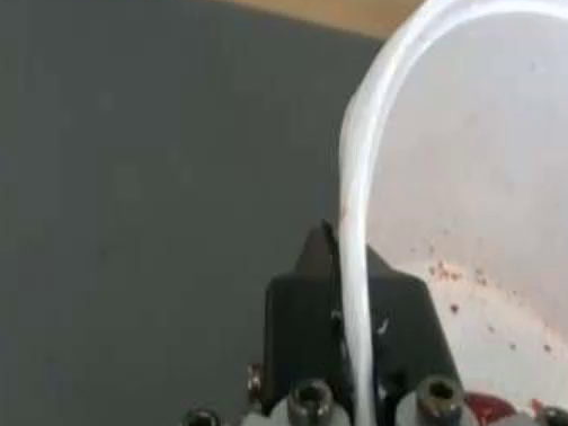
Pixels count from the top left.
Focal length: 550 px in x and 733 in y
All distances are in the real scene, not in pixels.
straight-line distance the spot at pixel (61, 317) to the spot at pixel (147, 314):
0.043m
straight-line distance the spot at pixel (292, 344) to the spot at pixel (558, 43):
0.142m
straight-line distance the spot at pixel (91, 37) to the spot at pixel (186, 36):
0.075m
